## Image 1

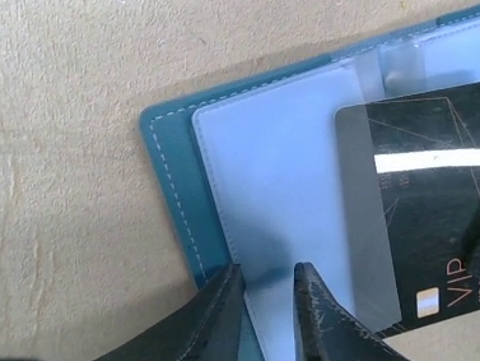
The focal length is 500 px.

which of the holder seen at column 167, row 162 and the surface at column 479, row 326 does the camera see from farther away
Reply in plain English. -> The surface at column 479, row 326 is further away.
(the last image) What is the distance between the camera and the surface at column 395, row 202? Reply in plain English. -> That's 15.5 cm.
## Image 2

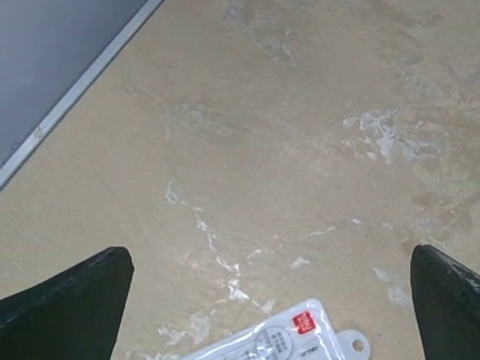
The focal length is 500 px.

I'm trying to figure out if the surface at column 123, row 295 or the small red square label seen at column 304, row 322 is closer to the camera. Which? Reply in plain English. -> The surface at column 123, row 295 sits closer.
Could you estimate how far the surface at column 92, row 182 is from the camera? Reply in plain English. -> It's 39.2 cm away.
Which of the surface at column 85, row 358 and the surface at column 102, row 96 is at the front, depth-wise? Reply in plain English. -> The surface at column 85, row 358 is closer.
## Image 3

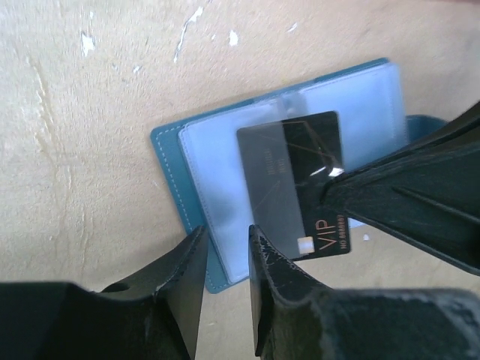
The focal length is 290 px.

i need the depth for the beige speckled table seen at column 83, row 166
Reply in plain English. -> 14.1 cm.
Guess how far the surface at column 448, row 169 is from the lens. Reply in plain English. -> About 13.2 cm.
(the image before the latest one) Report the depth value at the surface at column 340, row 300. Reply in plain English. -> 34.8 cm or so.
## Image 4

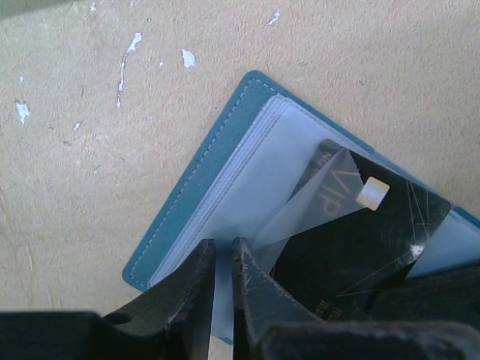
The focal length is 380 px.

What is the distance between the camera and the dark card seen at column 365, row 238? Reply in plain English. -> Roughly 14.9 cm.
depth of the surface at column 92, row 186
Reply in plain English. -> Roughly 15.8 cm.
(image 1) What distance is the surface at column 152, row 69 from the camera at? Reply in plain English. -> 13.7 cm.
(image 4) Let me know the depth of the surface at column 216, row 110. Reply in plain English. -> 15.2 cm or so.
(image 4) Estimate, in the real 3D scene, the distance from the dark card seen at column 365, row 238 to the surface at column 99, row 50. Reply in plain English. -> It comes to 12.9 cm.
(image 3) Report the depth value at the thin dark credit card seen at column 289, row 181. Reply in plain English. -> Roughly 16.5 cm.
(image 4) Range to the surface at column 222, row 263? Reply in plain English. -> It's 16.0 cm away.
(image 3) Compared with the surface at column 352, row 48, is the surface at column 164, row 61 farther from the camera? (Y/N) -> N
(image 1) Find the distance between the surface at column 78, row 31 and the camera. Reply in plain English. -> Somewhere near 13.0 cm.
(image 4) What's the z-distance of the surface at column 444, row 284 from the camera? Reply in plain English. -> Depth: 13.5 cm.
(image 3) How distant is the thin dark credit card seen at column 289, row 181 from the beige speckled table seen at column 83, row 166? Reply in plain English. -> 10.7 cm
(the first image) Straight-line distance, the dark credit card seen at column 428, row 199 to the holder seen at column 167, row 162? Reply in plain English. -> Approximately 8.4 cm.
